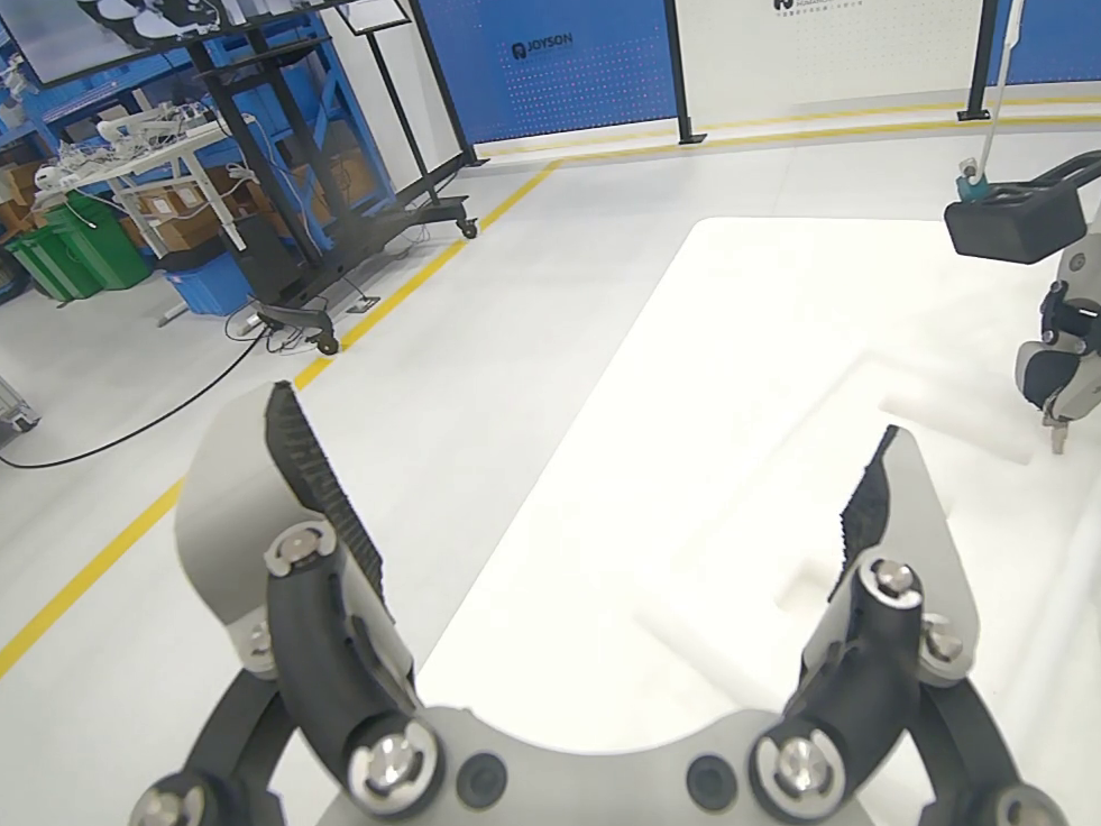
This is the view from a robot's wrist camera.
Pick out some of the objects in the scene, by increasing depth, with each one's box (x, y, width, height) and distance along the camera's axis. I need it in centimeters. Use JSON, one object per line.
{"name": "blue plastic bin", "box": [165, 254, 88, 61], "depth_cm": 241.8}
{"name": "green plastic bin", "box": [46, 194, 106, 96], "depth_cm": 292.8}
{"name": "green plastic bin", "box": [6, 227, 97, 75], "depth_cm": 305.6}

